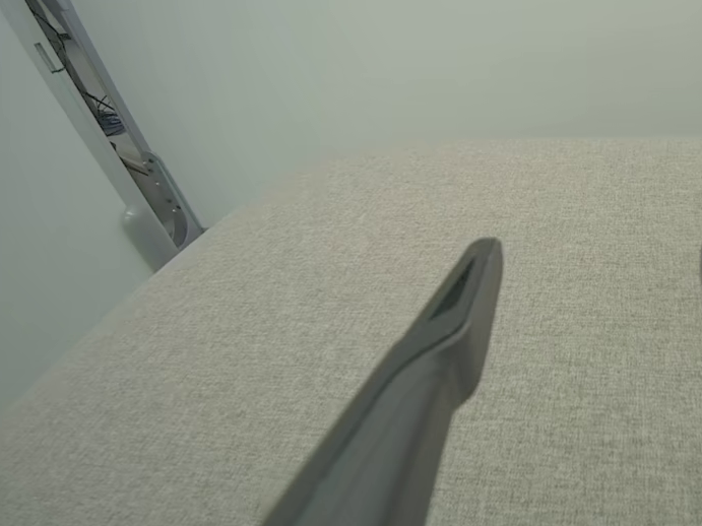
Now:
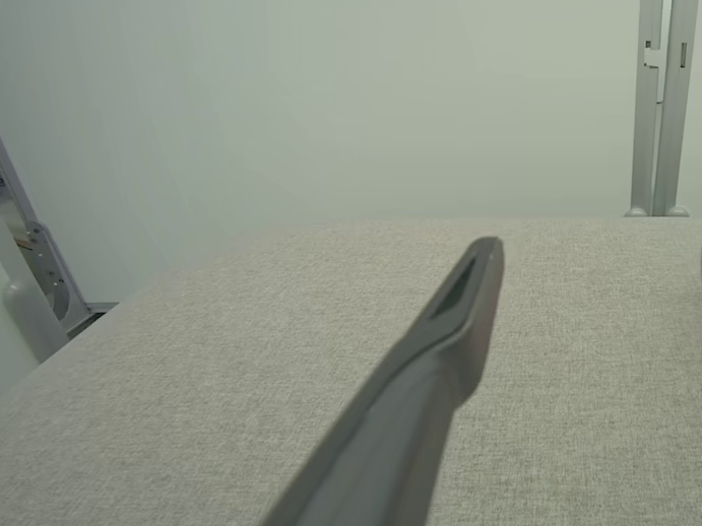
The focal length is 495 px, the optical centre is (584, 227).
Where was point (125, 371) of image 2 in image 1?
[208, 296]
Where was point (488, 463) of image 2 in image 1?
[586, 419]
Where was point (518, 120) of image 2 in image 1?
[604, 27]
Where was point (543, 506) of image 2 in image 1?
[654, 477]
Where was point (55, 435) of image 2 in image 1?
[140, 361]
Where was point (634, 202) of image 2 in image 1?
out of view
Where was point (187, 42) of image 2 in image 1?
out of view
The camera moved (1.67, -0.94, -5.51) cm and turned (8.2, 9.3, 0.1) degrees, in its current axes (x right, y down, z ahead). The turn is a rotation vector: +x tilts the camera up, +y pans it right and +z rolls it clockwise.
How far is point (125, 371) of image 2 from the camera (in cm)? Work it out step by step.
In image 1: (208, 296)
Lens distortion: too large to triangulate
Depth by eye ≈ 30.7 cm
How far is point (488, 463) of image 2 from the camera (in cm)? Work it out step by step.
In image 1: (586, 419)
Lens distortion: small
With the camera's turn undone = (586, 419) rotated by (-8.2, -9.3, -0.1) degrees = (503, 509)
Disparity in y = 509 - 463 = 46 px
Pixels from centre = 509 - 227 = 282 px
Depth = (focal length · move down - pixels from centre · move ahead) / disparity = (495 · (-0.94) - 282 · (-5.51)) / 46 = (-465.3 - (-1553.82)) / 46 = 1088.52 / 46 = 23.7 cm
